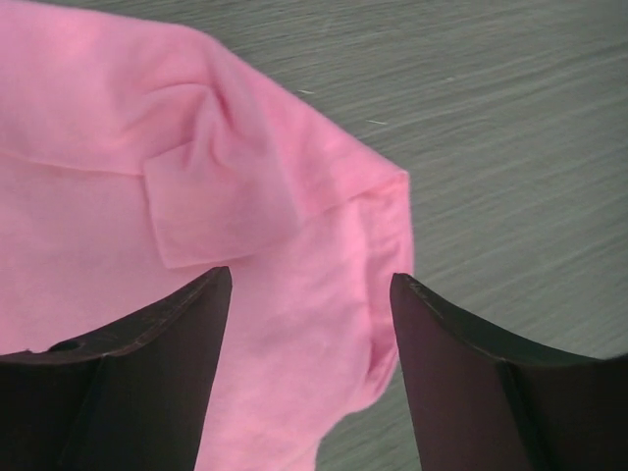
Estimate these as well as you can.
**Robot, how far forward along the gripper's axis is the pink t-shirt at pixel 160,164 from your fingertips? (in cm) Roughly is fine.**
approx. 7 cm

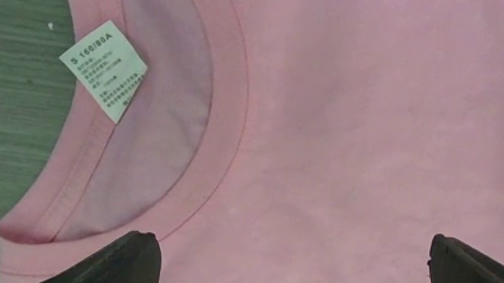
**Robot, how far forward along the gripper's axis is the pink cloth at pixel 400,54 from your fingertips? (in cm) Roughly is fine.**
approx. 15 cm

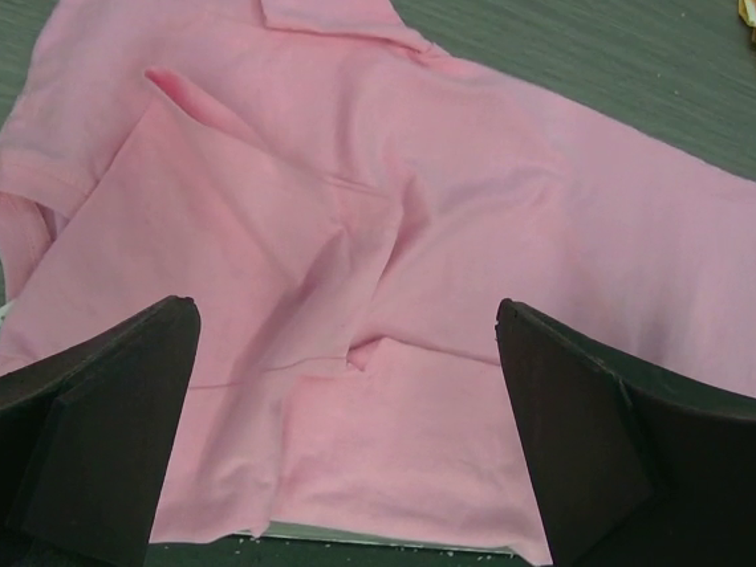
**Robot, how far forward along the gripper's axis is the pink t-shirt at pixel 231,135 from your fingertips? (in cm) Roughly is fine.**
approx. 16 cm

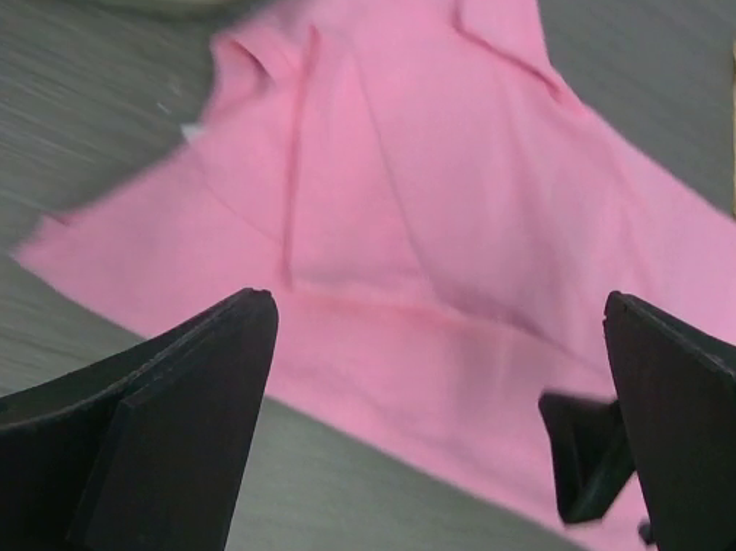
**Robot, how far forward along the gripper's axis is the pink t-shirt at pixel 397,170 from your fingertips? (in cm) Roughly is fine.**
approx. 22 cm

